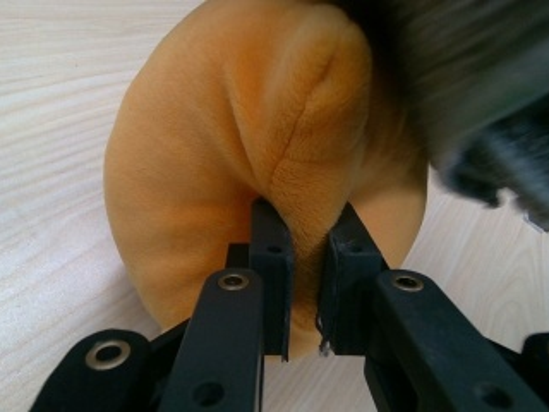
| the orange plush ball located at (246, 162) depth value | 8.8 centimeters |
| the surface at (213, 251) distance to camera | 10.1 centimeters |
| the surface at (419, 38) distance from the orange plush ball located at (246, 162) | 5.2 centimeters |
| sensor-to-surface at (404, 278) distance | 7.3 centimeters |
| real distance the surface at (131, 385) to the surface at (404, 278) | 5.1 centimeters |
